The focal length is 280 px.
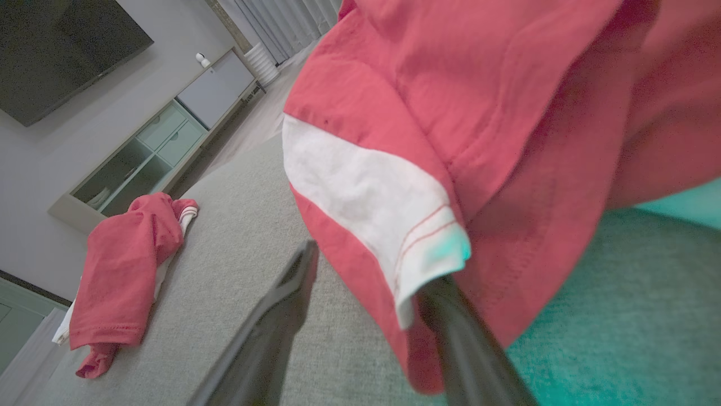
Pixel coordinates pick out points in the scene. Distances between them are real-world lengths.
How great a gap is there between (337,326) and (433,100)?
10.5 cm

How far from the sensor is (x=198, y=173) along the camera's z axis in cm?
220.9

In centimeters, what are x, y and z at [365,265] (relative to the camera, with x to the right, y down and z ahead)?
(0.2, 1.7, 11.6)

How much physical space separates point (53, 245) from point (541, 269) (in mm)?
2395

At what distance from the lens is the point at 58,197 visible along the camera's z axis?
5.340 feet

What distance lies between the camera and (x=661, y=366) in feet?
0.217

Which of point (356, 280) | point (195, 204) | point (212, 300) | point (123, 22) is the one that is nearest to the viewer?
point (356, 280)

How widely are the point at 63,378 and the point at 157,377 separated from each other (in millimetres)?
237

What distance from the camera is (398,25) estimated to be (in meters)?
0.125

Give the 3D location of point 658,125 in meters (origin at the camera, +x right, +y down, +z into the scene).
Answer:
(0.077, -0.026, 0.068)

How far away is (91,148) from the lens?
1.822 meters

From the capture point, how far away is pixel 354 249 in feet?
0.404

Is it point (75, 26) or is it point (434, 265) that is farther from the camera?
point (75, 26)

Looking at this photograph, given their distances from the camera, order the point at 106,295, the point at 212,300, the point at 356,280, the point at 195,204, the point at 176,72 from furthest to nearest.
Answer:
the point at 176,72, the point at 195,204, the point at 106,295, the point at 212,300, the point at 356,280

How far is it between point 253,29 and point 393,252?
14.025 feet

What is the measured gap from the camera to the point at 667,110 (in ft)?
0.215

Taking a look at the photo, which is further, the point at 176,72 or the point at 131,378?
the point at 176,72

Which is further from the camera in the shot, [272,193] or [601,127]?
[272,193]

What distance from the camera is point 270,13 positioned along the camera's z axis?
127.58 inches

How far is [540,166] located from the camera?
0.079 m

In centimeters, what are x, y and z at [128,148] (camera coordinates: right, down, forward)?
(-153.7, -50.9, 179.0)

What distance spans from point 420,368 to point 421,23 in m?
0.127
